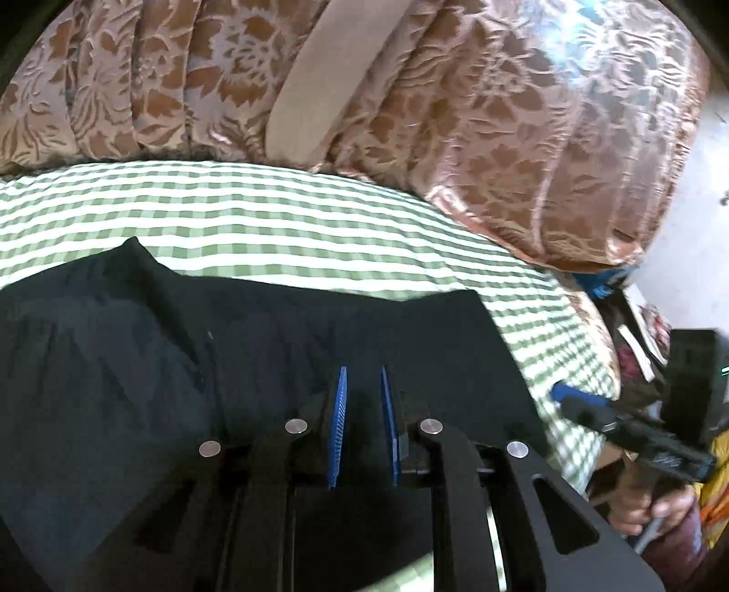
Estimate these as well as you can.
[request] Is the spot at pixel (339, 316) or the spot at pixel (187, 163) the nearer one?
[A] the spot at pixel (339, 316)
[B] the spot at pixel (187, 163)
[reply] A
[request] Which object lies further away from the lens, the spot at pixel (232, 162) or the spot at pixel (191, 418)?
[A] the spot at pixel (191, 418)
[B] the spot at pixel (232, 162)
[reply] B
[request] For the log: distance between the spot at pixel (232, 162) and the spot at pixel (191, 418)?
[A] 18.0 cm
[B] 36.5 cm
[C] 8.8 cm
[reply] B
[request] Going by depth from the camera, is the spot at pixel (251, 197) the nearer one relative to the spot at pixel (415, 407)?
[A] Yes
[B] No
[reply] B
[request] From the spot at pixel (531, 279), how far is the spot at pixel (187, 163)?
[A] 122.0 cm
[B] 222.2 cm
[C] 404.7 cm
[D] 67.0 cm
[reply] D
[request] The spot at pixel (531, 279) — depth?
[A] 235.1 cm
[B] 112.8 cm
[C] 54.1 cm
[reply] C
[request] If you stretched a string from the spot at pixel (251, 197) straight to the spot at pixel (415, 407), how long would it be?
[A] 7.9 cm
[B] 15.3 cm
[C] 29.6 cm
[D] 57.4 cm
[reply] C
